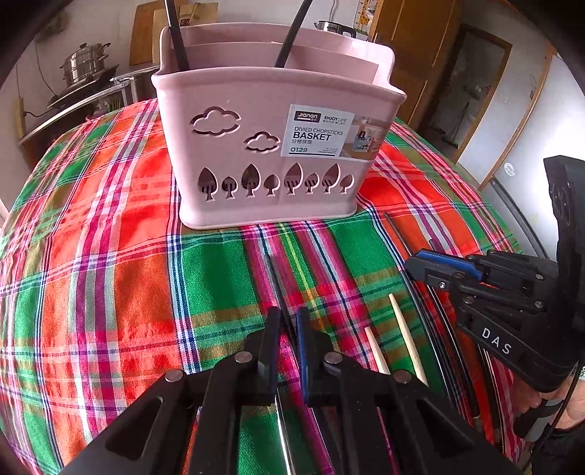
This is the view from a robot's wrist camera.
Input: How far back from the lens is the point at 338,346? Measure in centimetres.
Output: It's about 12.1 cm away.
Input: For this image, is the point at 135,121 less than 10 cm away from the camera? Yes or no?
Output: no
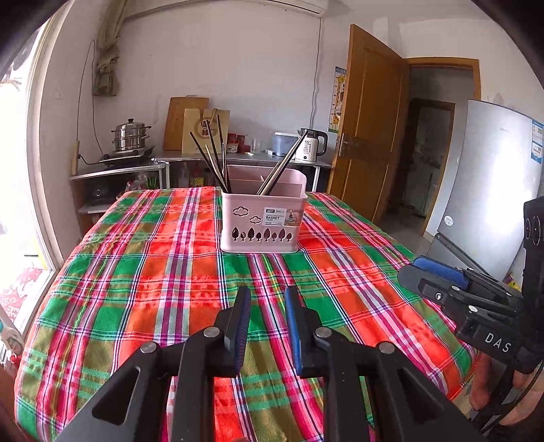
Input: How far back from the lens is the point at 408,159? Measure in centimetres.
Output: It's about 271.6 cm away.
Input: For this image, is the point at 427,237 less than 600 cm away from the camera? Yes or no?
Output: yes
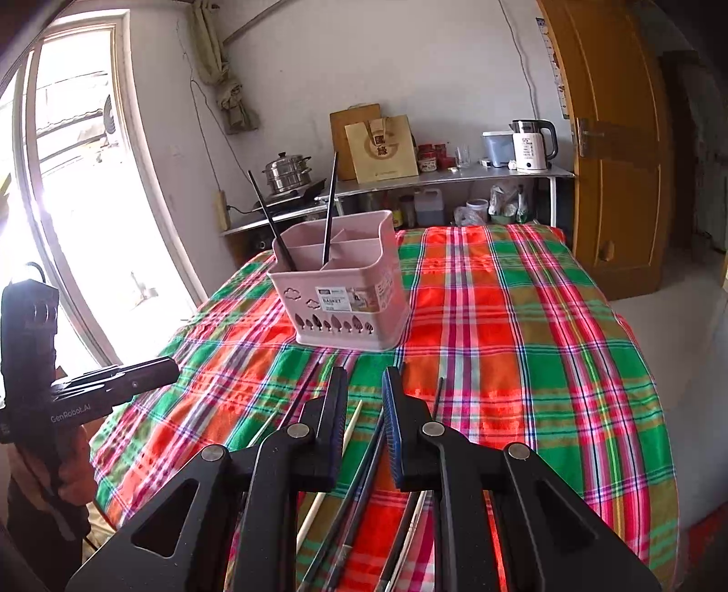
Input: How far back from the lens is the point at 324,434? Measure in centimetres.
Output: It's about 7.7 cm away.
Input: For this image, is the point at 347,79 less than 300 cm away from the camera? Yes or no?
Output: yes
